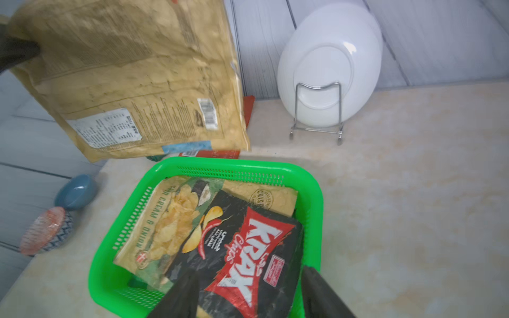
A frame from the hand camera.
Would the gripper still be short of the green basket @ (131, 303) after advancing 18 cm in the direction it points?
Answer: no
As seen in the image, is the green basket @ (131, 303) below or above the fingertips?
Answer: below
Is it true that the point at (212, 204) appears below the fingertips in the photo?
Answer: no
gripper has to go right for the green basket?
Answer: no
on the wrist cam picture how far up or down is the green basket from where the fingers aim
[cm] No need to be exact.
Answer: down by 19 cm
